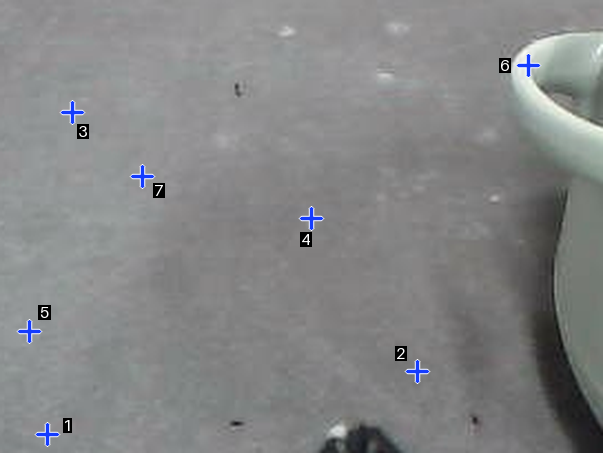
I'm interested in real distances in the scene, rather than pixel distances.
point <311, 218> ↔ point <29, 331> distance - 0.12 meters
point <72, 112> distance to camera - 0.49 meters
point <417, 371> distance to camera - 0.32 meters
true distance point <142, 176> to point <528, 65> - 0.24 meters
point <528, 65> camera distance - 0.23 meters
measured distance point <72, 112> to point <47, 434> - 0.22 meters
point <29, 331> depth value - 0.35 meters
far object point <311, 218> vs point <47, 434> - Point <311, 218>
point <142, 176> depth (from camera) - 0.44 meters
